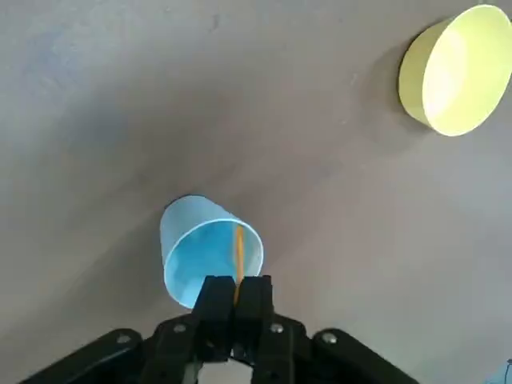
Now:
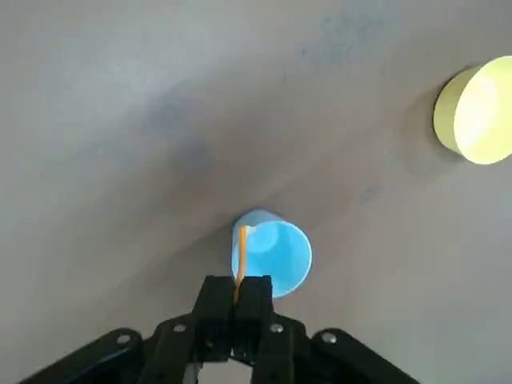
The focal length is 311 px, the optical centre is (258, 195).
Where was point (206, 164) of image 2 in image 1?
[117, 139]
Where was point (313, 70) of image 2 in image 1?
[253, 15]
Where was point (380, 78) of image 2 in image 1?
[337, 28]
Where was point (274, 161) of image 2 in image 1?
[209, 134]
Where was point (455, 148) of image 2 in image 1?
[423, 116]
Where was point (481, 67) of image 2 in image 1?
[455, 16]
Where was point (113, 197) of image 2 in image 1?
out of view
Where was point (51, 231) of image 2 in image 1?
out of view
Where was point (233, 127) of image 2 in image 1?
[150, 90]
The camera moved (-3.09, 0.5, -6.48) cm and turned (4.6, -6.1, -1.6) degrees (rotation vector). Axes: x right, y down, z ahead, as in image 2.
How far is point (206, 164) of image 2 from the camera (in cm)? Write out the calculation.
In image 1: (117, 139)
Lens distortion: small
Without the rotation = (117, 139) rotated by (-4.6, 6.1, 1.6) degrees = (158, 163)
Disparity in x = 158 − 206 = -48 px
Pixels from centre = 158 − 258 = -100 px
Depth = (focal length × move right − pixels from centre × move ahead) / disparity = (311 × (-3.09) − (-100) × (-6.48)) / (-48) = (-960.99 − 648) / (-48) = -1608.99 / (-48) = 33.5 cm
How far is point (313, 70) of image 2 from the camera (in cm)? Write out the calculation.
In image 1: (253, 15)
Lens distortion: small
Without the rotation = (253, 15) rotated by (-4.6, 6.1, 1.6) degrees = (290, 47)
Disparity in x = 290 − 313 = -23 px
Pixels from centre = 290 − 258 = 32 px
Depth = (focal length × move right − pixels from centre × move ahead) / disparity = (311 × (-3.09) − 32 × (-6.48)) / (-23) = (-960.99 − (-207.36)) / (-23) = -753.63 / (-23) = 32.8 cm
